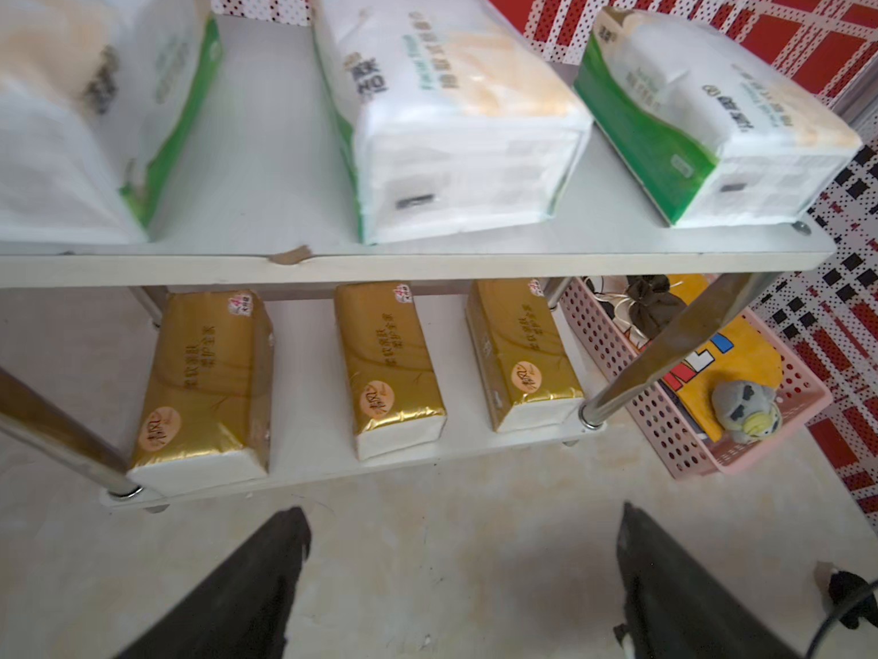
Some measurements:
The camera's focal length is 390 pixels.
Say how far the tool tip is from the white tissue pack at (731,145). Report lengths in cm. Leave out the unit.
18.7
